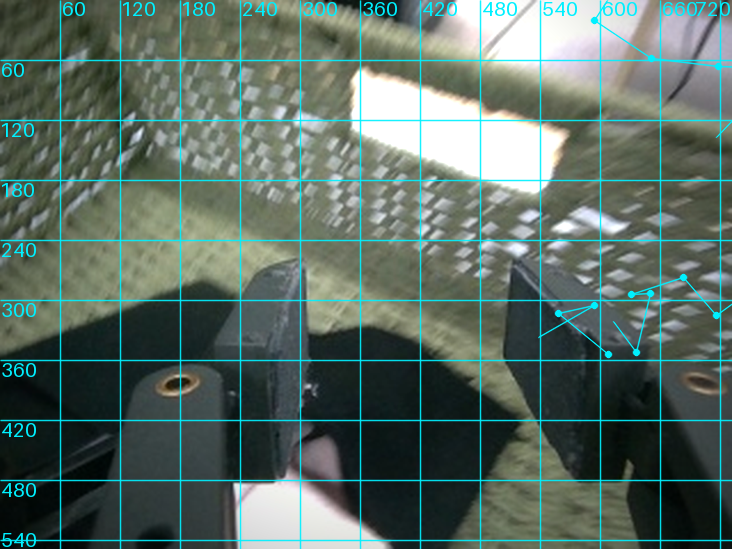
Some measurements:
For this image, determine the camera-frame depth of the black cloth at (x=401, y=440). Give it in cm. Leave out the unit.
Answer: 17.5
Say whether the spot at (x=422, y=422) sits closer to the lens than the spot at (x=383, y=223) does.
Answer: Yes.
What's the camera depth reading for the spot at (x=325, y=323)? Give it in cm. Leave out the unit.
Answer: 23.1
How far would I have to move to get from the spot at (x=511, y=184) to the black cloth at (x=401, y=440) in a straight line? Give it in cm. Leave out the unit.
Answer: 10.1
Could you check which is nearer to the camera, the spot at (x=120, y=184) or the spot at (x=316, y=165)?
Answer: spot at (x=316, y=165)
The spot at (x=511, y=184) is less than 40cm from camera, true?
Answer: Yes.
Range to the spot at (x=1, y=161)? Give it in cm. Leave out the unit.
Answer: 23.1
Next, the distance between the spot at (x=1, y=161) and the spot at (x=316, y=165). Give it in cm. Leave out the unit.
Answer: 14.7
